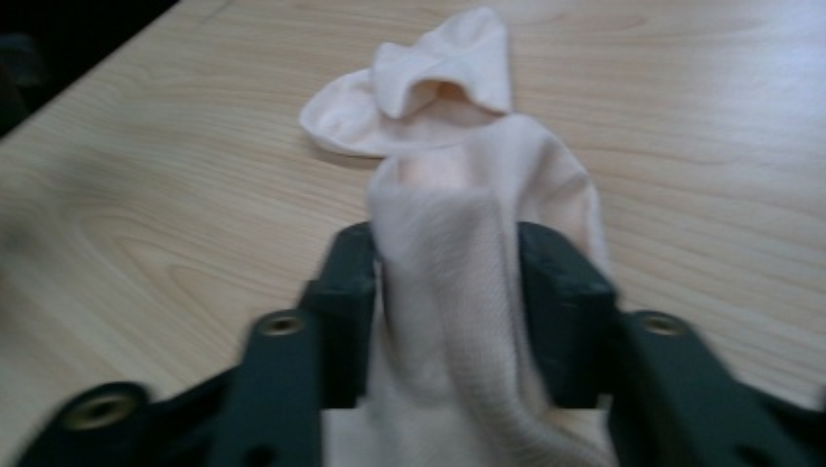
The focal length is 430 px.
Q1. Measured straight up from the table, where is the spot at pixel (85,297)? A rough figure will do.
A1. 0 mm

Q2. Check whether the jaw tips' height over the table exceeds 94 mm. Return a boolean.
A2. false

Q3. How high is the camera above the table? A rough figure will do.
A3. 140 mm

